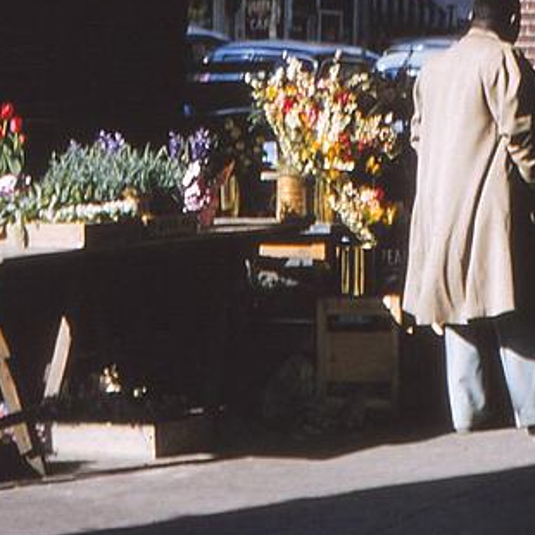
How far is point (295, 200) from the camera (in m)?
9.828
